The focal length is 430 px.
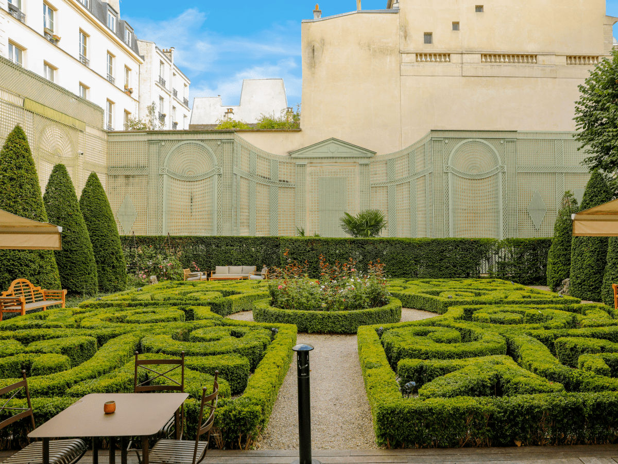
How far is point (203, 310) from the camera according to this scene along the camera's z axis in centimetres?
794

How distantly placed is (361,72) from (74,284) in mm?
17071

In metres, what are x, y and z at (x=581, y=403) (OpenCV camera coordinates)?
(2.28, 1.43, 3.59)

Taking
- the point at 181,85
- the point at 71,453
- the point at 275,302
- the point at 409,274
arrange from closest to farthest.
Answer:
the point at 71,453 < the point at 275,302 < the point at 409,274 < the point at 181,85

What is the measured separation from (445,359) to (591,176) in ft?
32.2

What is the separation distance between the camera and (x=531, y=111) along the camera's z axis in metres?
22.3

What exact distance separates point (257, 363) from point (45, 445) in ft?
10.5

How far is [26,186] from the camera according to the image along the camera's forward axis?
987 centimetres

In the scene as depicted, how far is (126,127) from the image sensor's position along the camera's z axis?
27.4 m

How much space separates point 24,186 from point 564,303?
1189 centimetres

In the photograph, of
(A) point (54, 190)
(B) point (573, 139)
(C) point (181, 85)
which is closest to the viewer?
(A) point (54, 190)

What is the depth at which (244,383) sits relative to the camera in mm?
4766

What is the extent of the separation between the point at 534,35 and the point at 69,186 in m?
22.9

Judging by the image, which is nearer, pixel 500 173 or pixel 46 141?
pixel 46 141

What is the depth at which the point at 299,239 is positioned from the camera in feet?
49.1

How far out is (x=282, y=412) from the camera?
14.8 ft

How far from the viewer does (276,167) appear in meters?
20.2

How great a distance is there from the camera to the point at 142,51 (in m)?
32.4

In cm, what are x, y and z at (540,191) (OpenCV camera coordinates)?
(1022, -177, 1894)

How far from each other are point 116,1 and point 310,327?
29.2m

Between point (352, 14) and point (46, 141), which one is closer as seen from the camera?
point (46, 141)

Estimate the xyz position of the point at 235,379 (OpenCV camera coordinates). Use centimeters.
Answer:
(-81, 161, 468)
